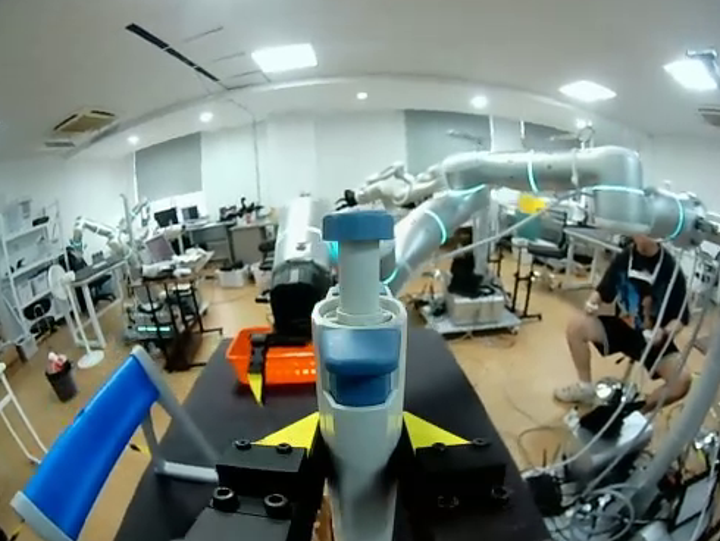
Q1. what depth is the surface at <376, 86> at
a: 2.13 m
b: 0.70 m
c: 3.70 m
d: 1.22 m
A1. c

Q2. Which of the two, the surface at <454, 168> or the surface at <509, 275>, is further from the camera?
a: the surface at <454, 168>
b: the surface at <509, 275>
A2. b

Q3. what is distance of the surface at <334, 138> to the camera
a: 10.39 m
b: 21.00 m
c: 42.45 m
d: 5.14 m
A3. d

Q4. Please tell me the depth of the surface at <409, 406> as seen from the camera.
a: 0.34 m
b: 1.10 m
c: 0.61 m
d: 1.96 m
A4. c

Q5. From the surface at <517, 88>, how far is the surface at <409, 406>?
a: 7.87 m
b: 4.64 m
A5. b

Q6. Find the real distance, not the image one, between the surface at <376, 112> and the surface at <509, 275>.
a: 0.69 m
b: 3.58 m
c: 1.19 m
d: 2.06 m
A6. b

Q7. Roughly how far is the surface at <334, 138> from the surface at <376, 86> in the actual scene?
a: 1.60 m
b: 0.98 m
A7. a

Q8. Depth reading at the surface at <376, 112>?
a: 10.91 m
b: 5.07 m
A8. b

